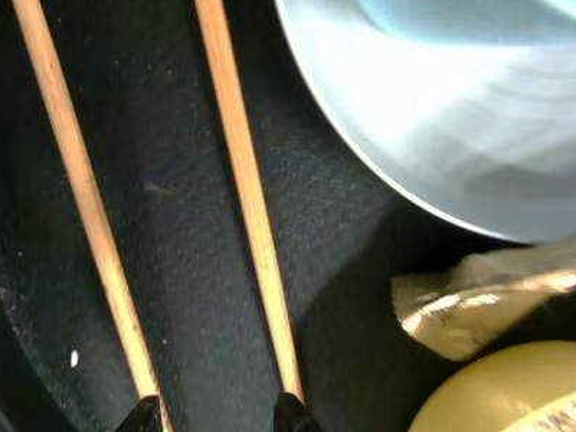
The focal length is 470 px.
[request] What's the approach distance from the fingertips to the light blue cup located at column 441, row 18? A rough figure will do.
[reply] 8cm.
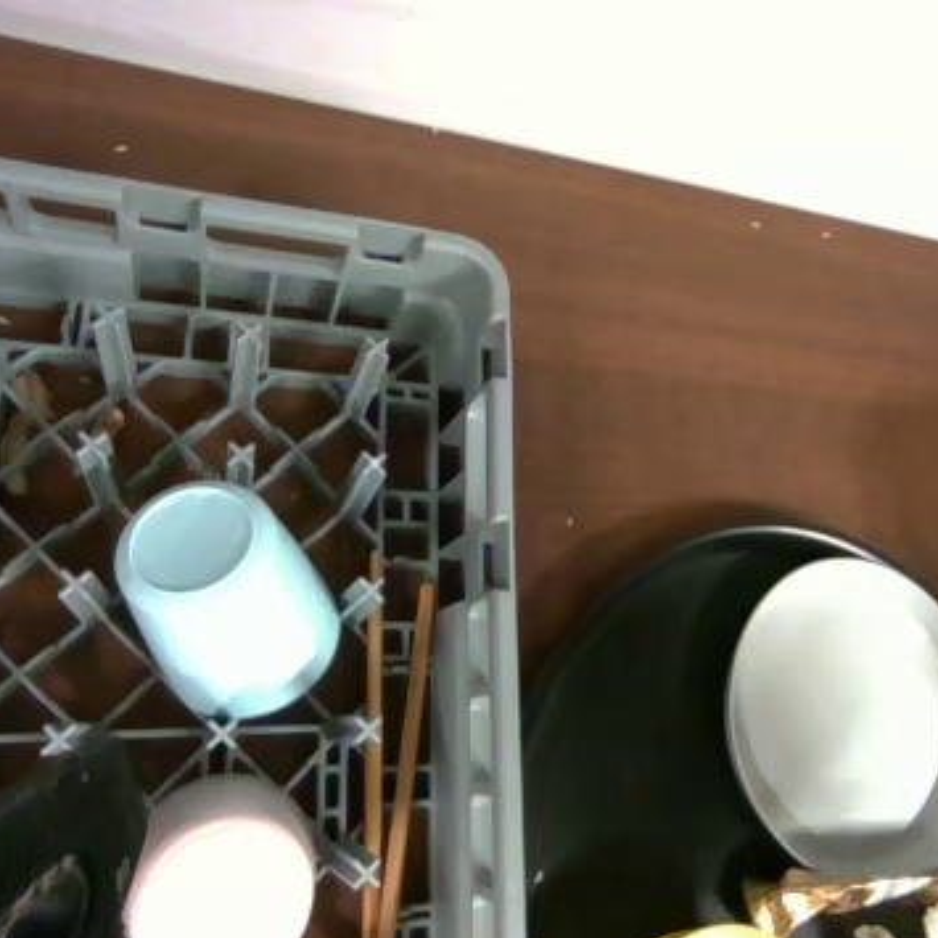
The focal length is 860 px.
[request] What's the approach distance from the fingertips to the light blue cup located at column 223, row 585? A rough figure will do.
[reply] 18cm.
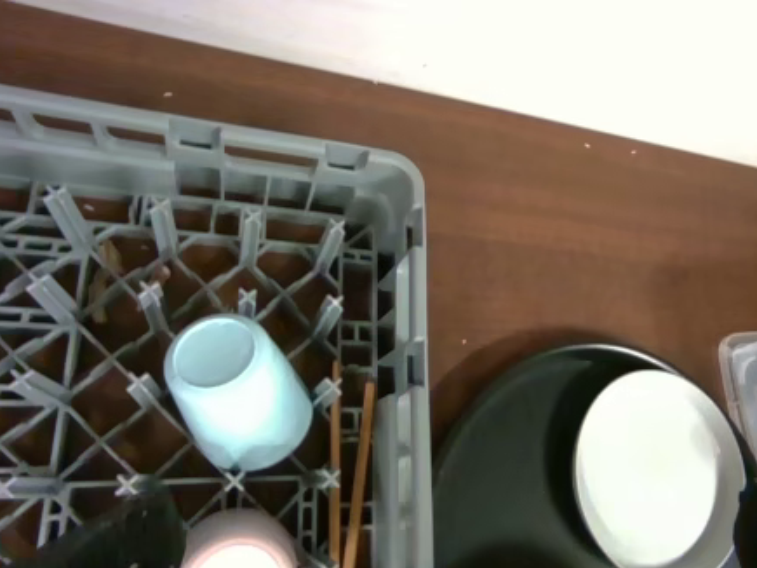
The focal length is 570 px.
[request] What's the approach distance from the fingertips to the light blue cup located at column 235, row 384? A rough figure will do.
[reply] 18cm.
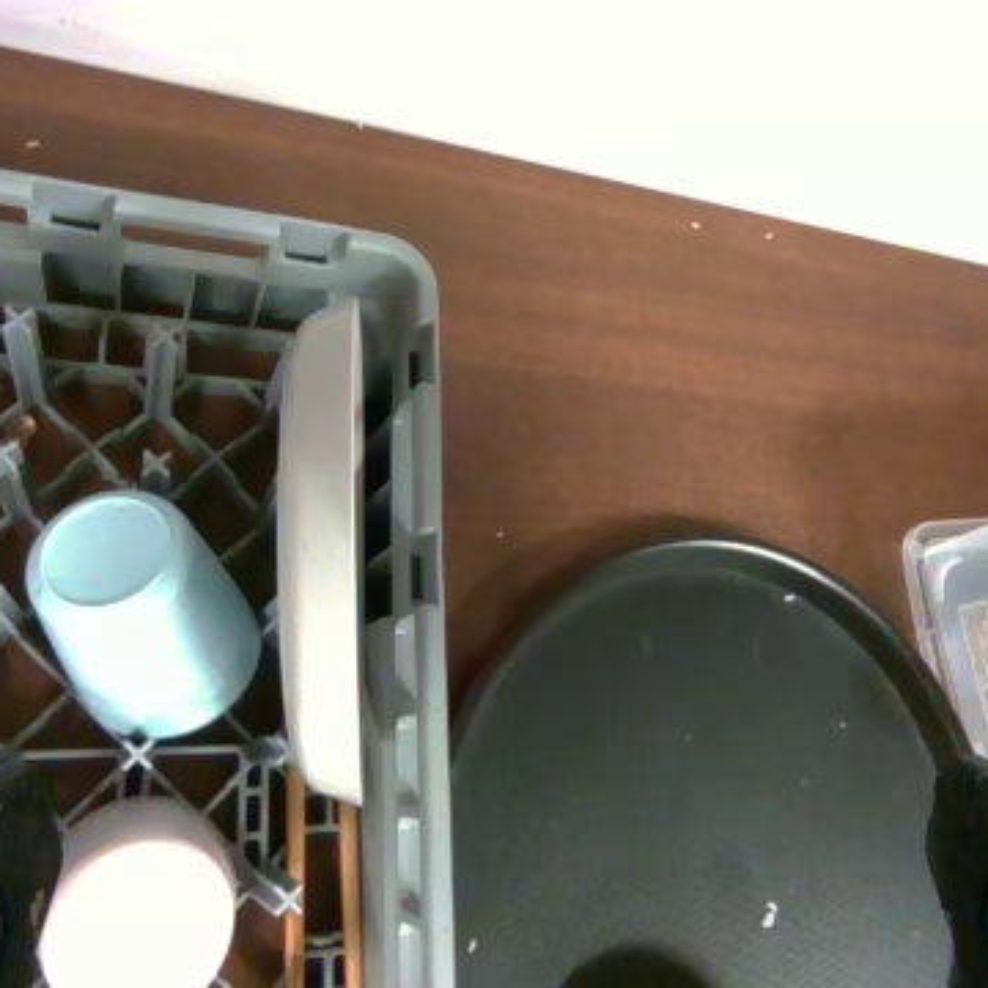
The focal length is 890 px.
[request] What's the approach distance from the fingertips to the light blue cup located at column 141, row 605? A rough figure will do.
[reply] 18cm.
